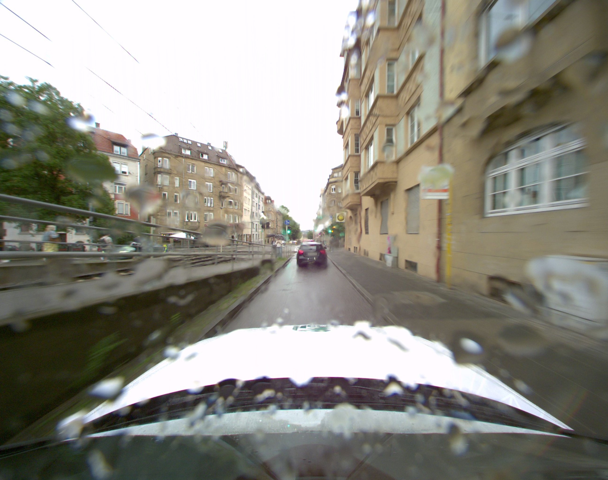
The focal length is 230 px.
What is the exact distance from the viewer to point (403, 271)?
9.96 m

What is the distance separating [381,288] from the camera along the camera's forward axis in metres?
6.52

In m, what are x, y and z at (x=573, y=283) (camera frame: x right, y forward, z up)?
(3.95, 3.38, -0.66)

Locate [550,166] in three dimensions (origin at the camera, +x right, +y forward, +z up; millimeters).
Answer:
(4454, 4177, 1298)

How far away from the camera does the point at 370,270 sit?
10238 mm

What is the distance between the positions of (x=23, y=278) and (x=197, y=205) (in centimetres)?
5170

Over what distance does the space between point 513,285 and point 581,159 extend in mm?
3224

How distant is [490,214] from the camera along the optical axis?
218 inches

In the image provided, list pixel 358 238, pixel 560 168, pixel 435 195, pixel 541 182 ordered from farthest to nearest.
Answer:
pixel 358 238 > pixel 435 195 > pixel 541 182 > pixel 560 168

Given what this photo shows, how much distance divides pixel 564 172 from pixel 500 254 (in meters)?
1.87

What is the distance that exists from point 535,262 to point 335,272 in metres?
7.14

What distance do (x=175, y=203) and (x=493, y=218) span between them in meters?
51.8

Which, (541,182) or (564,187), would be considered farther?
(541,182)

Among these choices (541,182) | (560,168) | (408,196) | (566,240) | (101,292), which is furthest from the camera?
(408,196)

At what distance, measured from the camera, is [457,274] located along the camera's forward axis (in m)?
6.54

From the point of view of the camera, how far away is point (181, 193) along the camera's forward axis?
46811 mm

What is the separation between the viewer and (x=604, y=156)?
3.28 meters

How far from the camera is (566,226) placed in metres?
3.75

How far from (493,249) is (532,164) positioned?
1849 millimetres

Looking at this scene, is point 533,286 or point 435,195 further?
point 435,195

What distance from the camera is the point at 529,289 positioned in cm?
439

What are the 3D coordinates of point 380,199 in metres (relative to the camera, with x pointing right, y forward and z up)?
(4.41, 13.85, 2.38)

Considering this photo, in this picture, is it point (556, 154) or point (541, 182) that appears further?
point (541, 182)
